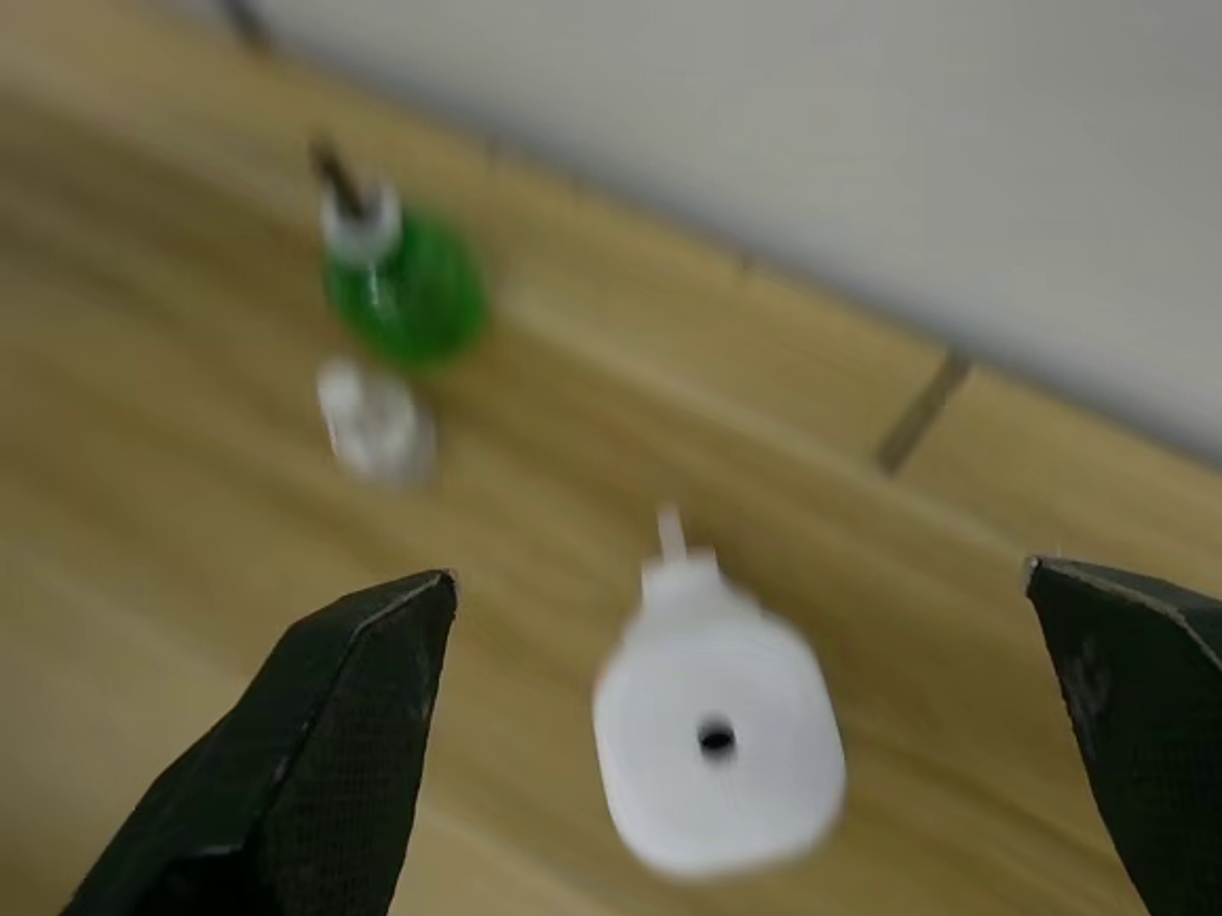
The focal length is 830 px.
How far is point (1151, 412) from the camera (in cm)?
25.4
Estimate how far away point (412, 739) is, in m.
0.087
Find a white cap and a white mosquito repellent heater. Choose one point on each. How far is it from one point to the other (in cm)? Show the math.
White cap: pixel (383, 433), depth ≈ 24.5 cm
White mosquito repellent heater: pixel (720, 750), depth ≈ 19.3 cm
Gap in the image plane ≈ 12.4 cm
Depth gap = 24.5 - 19.3 = 5.2 cm
Distance = sqrt(gap in the image plane^2 + depth gap^2) = sqrt(12.4^2 + 5.2^2) = 13.4 cm
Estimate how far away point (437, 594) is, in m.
0.099
